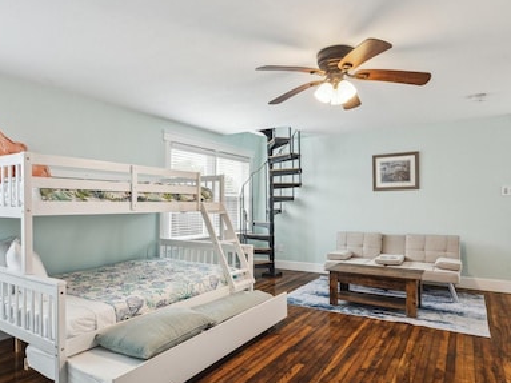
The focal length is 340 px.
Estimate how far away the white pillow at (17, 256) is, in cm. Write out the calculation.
Endpoints: (6, 266), (44, 266)
Actual size ≈ 26.8 cm
Apparent size = 44 - 6 = 38 px
Distance = focal length × actual size / apparent size = 340 × 26.8 / 38 = 239.8 cm
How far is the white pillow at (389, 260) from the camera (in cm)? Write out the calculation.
Endpoints: (374, 259), (404, 260)
Actual size ≈ 37.6 cm
Apparent size = √((404 - 374)² + (260 - 259)²) = 30 px
Distance = focal length × actual size / apparent size = 340 × 37.6 / 30 = 426.1 cm
